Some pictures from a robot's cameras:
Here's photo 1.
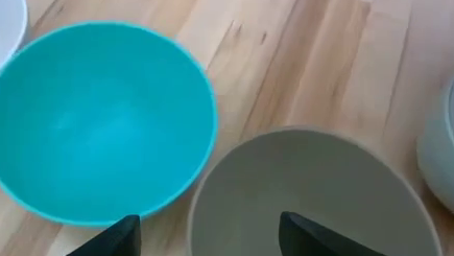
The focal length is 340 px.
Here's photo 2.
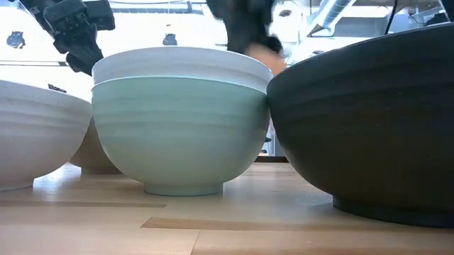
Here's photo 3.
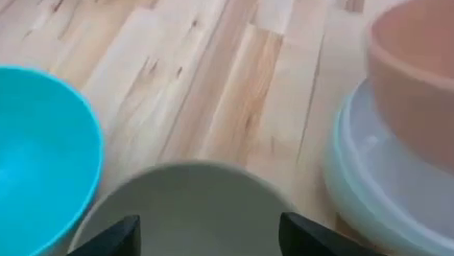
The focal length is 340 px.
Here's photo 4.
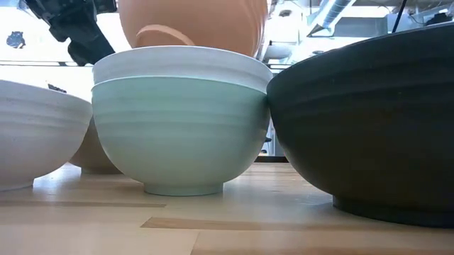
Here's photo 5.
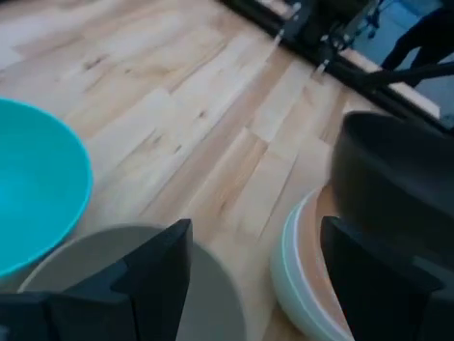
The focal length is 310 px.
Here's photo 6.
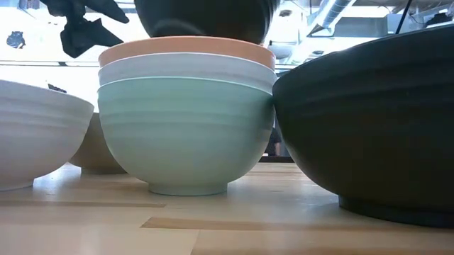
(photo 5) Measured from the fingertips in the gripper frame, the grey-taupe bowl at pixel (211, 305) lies 2.2 centimetres to the left, 12.0 centimetres down and 9.5 centimetres forward.
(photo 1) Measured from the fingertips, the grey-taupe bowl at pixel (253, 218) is 16.8 centimetres away.
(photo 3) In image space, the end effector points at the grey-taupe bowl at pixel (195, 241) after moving down.
